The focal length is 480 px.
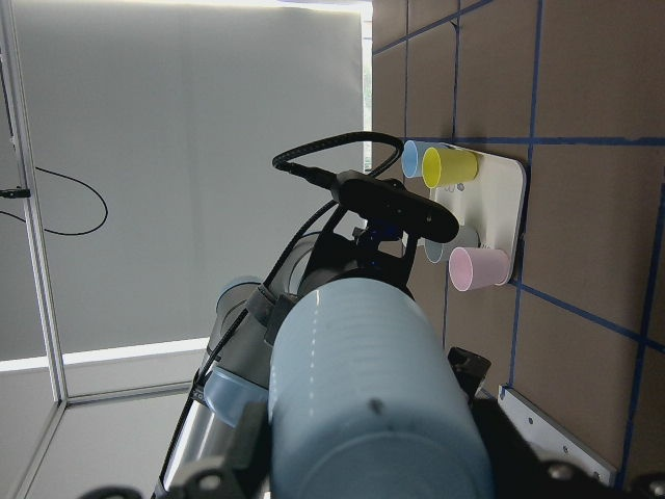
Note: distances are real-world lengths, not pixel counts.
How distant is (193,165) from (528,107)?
5.976ft

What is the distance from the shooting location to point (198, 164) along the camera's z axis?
2.30 metres

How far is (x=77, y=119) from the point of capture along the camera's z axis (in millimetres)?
2137

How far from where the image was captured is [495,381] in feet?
2.99

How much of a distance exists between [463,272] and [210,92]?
1784mm

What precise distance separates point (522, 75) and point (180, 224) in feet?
6.18

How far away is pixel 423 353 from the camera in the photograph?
14.5cm

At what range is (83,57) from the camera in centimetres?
209.3

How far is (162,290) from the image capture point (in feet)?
7.80

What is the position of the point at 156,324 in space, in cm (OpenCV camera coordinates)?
(-88.7, 37.5, 240.6)

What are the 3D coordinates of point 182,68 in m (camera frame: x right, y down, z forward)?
(-0.692, -0.826, 2.198)

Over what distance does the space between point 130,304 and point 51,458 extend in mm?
1099

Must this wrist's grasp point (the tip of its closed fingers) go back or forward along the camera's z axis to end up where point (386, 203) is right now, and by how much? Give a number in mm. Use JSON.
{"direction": "forward", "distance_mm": 154}

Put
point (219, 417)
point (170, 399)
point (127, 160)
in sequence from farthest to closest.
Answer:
point (127, 160) > point (170, 399) > point (219, 417)

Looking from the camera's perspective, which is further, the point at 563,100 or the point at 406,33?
the point at 406,33

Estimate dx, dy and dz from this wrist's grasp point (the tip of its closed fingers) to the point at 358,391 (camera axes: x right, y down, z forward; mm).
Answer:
(-6, -22, -38)

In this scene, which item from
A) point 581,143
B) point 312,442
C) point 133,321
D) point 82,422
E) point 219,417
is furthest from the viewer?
point 133,321

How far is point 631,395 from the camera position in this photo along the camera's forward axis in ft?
2.02

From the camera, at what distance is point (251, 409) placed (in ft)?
0.49

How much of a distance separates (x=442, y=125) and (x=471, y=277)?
1.207 ft

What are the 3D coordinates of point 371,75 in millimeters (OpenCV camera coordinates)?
(110, -522, 1450)

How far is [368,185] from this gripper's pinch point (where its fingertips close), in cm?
18.2

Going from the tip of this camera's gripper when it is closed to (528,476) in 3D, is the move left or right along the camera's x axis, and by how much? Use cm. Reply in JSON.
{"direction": "right", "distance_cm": 3.3}

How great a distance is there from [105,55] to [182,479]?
2.40m

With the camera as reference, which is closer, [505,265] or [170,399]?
[505,265]

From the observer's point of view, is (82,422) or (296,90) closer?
(82,422)

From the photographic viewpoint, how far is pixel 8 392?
174.4 cm
